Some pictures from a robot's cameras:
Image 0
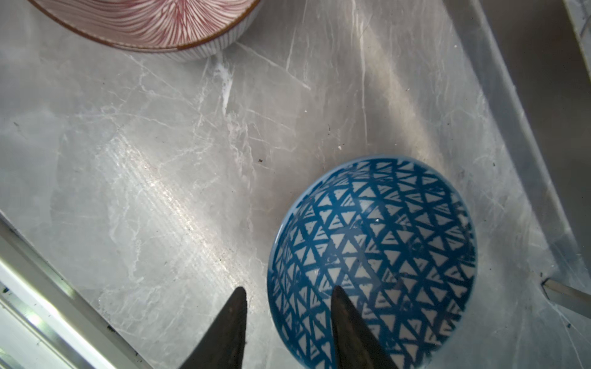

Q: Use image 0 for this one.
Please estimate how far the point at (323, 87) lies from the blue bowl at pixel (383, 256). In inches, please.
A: 5
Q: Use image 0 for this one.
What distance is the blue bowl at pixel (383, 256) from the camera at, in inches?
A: 6
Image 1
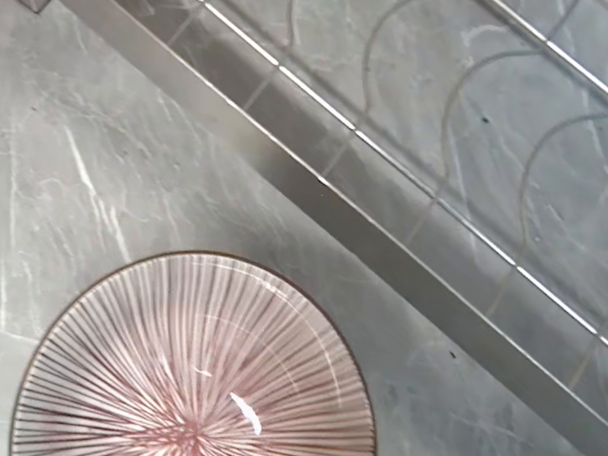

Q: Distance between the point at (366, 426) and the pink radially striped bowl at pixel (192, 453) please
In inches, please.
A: 3
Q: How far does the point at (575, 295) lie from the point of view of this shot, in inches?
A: 11
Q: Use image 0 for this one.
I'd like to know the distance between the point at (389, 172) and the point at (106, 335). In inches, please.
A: 8
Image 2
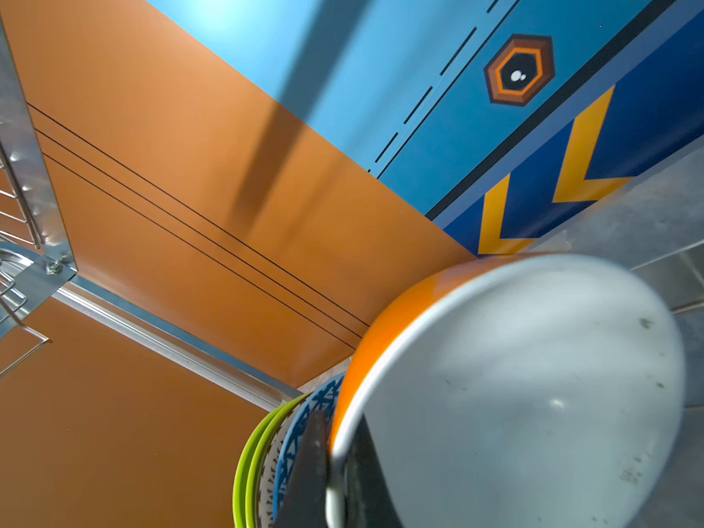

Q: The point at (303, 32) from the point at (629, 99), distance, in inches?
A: 10
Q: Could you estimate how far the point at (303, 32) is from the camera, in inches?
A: 9
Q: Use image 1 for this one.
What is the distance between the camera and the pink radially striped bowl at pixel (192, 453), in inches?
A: 8
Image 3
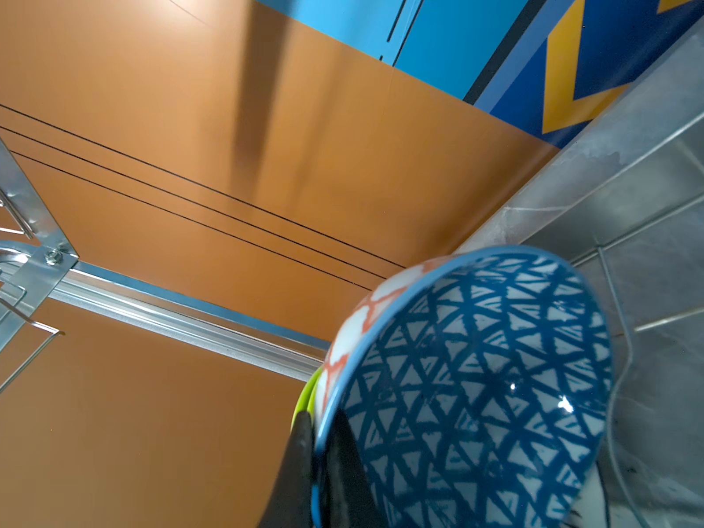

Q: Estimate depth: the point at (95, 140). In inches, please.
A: 13
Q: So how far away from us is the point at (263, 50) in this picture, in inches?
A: 9
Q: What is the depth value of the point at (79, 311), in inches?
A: 23
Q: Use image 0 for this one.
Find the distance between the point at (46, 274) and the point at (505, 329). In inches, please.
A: 15
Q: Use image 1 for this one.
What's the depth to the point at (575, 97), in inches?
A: 12
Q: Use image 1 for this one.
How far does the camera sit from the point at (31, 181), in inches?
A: 9
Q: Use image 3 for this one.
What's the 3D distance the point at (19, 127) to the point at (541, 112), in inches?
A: 23
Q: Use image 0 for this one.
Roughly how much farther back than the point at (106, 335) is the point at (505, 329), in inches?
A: 2
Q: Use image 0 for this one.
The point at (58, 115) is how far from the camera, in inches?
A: 5
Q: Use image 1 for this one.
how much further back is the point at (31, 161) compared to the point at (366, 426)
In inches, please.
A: 2
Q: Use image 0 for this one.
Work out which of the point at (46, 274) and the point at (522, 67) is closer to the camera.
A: point at (46, 274)
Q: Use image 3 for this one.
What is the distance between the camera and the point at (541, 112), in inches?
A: 10
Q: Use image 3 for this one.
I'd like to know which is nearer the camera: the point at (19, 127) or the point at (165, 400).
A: point at (19, 127)
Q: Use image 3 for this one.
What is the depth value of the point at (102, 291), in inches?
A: 23
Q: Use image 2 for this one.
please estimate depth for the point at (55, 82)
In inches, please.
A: 13
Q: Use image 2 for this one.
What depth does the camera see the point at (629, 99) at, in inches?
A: 9
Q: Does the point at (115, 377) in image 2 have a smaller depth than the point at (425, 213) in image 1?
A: no
